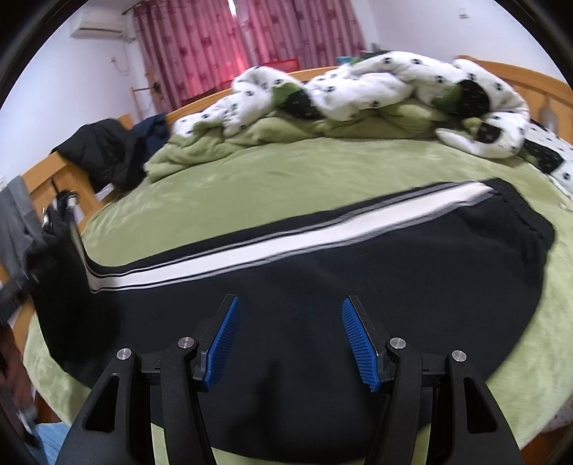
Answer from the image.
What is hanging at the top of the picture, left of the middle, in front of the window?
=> It is a reddish-pink patterned curtain.
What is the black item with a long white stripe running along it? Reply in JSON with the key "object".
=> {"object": "pants"}
Which is farther away in this picture, the pants at (x=322, y=322) or the bed at (x=287, y=175)? Reply in plain English.
=> Farther: the bed
How far is the surface at (x=326, y=83) from where the picture was taken? A rough figure will do. Reply in plain English.
=> Roughly 0.53 meters.
the surface at (x=357, y=126) or the rumpled spotted quilt at (x=376, y=86) nearer to camera
Reply in plain English.
=> The rumpled spotted quilt at (x=376, y=86) is closest.
The surface at (x=157, y=225) is further than the surface at (x=403, y=266) by how much? A rough figure will do. Reply in plain English.
=> Close to 0.25 meters.
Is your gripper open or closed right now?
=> My gripper is open.
